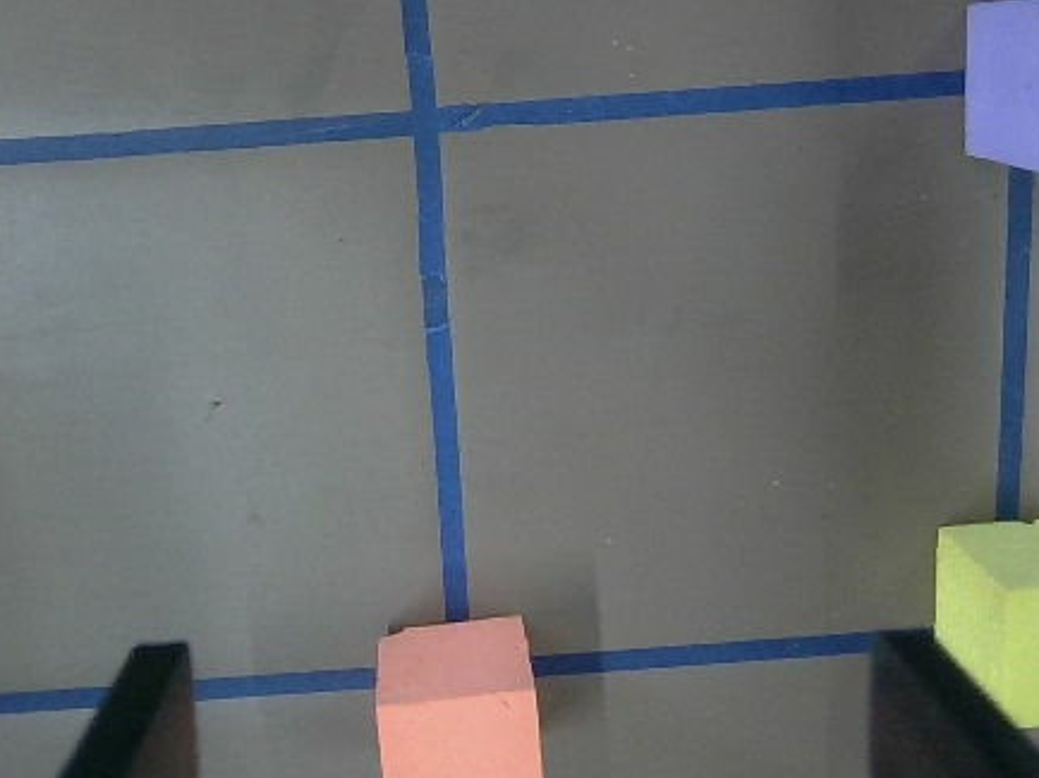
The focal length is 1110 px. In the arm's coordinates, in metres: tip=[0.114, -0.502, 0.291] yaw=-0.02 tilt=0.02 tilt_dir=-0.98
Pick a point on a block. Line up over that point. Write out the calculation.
Block: pixel (456, 704)
Where the gripper would land: (464, 308)
Gap right in the picture ≈ -0.007 m
Gap up in the picture ≈ -0.143 m
Picture right, in the arm's axes = (cos(yaw), sin(yaw)) = (cos(-0.02), sin(-0.02)) = (1.000, -0.020)
Picture up, in the arm's axes = (-sin(yaw), cos(yaw)) = (0.020, 1.000)
Move = gap right · picture right + gap up · picture up = -0.007 · (1.000, -0.020) + (-0.143) · (0.020, 1.000) = (-0.010, -0.143) m
Target = tip + move = (0.114, -0.502) + (-0.010, -0.143) = (0.104, -0.645) m
Length of the move = √((-0.010)² + (-0.143)²) = 0.143 m
Lined up to begin with (within 0.02 m)? 0.143 ≥ 0.02, so no
